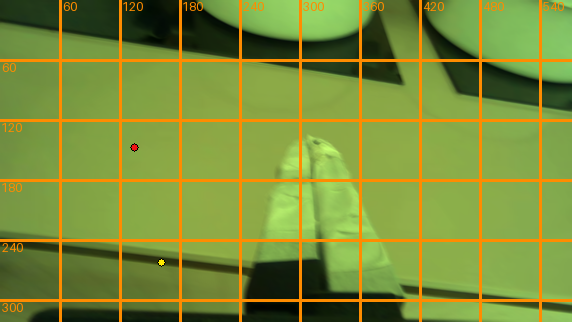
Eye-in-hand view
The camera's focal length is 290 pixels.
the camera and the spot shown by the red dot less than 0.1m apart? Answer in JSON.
{"value": false}

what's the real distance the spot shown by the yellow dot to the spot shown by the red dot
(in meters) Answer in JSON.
{"value_m": 0.122}

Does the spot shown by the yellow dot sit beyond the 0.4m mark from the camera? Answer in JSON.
{"value": false}

